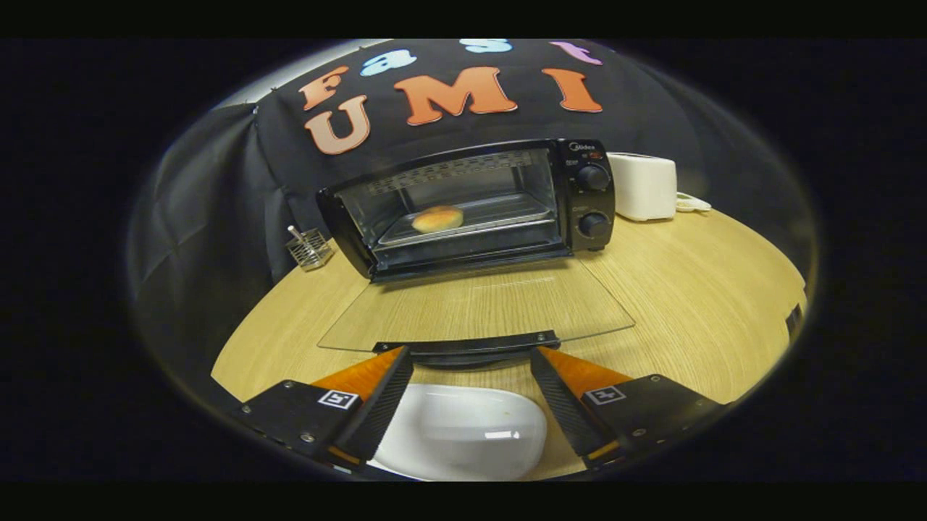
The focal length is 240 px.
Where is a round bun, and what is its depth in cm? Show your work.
Location: (437, 218)
Endpoints: (411, 224), (463, 214)
Apparent size = √((463 - 411)² + (224 - 214)²) = 53 px
Real size ≈ 7.9 cm
Depth = focal length · real size / apparent size = 240 · 7.9 / 53 = 35.8 cm
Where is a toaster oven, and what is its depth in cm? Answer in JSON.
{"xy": [471, 207], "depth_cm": 39.8}
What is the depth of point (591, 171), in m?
0.209
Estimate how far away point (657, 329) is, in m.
0.173
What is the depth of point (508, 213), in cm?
32.9
